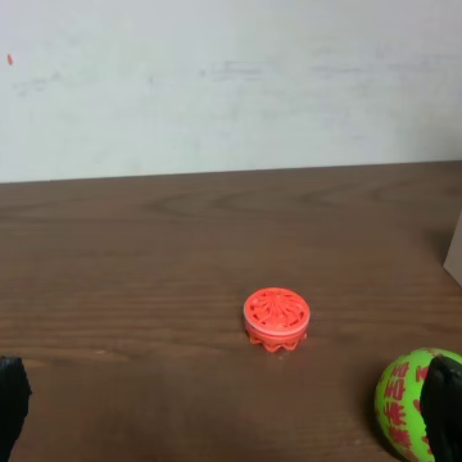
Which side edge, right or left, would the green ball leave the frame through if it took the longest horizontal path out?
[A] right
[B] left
[B]

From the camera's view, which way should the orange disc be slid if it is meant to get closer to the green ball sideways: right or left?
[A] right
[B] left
[A]

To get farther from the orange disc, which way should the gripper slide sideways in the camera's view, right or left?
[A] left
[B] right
[A]

